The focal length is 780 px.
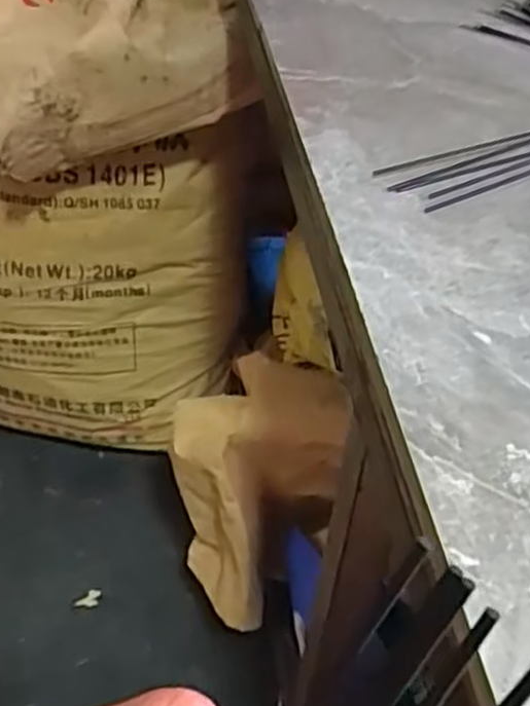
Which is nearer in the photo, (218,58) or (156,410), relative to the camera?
(218,58)

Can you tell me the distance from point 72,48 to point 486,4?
439 mm

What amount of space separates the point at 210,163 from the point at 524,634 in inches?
34.64

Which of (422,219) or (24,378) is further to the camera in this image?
(24,378)

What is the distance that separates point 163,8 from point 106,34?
12.4 centimetres

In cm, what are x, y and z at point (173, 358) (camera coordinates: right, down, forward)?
(-14.2, 0.6, 121.6)

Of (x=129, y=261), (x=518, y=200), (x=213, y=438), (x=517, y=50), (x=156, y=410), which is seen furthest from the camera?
(x=156, y=410)

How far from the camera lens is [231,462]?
34.37 inches

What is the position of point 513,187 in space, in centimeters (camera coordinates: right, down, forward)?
(17.0, -11.4, 52.0)

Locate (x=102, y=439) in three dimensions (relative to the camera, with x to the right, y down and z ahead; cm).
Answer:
(-25.8, 13.5, 126.1)

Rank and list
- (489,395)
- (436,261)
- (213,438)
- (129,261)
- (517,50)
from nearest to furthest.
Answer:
(489,395) → (436,261) → (517,50) → (213,438) → (129,261)

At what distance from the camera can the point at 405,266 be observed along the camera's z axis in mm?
458

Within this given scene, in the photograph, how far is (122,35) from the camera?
2.669 feet

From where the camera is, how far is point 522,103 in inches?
23.85

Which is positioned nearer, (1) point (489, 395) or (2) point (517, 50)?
(1) point (489, 395)

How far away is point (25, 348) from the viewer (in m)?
1.16

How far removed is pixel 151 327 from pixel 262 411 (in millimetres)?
378

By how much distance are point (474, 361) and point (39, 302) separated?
828 mm

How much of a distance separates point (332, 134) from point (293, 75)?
91 mm

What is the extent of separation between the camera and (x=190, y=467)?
90.3cm

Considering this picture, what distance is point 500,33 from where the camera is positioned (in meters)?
0.70

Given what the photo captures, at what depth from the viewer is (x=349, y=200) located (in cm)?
49.9

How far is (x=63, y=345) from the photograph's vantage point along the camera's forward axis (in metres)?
1.16
